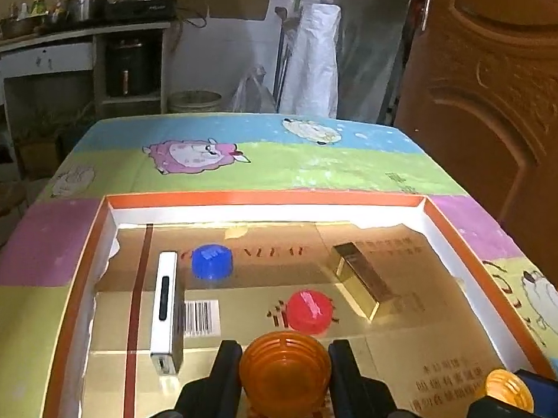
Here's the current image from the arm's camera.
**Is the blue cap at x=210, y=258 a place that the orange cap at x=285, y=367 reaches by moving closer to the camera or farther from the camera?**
Farther.

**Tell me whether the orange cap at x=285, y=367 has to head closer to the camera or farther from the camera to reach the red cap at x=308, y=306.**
Farther.

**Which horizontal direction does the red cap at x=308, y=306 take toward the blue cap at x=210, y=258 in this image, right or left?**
Left.

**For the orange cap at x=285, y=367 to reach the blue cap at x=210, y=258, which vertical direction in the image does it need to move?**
Up.

